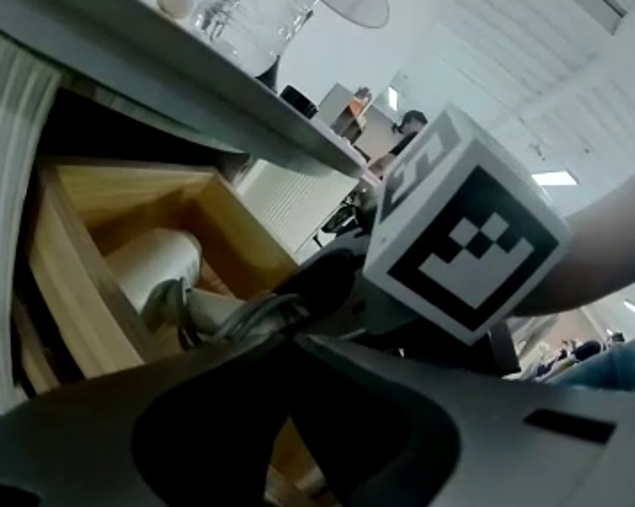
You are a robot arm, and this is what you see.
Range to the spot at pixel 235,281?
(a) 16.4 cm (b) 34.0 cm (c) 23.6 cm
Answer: b
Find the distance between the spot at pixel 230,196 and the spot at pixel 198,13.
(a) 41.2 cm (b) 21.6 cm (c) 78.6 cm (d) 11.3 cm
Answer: b
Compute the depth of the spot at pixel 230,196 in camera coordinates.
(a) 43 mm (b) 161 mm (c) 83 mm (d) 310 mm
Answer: d
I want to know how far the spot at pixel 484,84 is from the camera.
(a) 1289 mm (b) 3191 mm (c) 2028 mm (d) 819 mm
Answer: c
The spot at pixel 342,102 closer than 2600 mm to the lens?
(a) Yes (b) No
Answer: a
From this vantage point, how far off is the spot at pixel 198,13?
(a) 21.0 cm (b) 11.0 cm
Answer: b
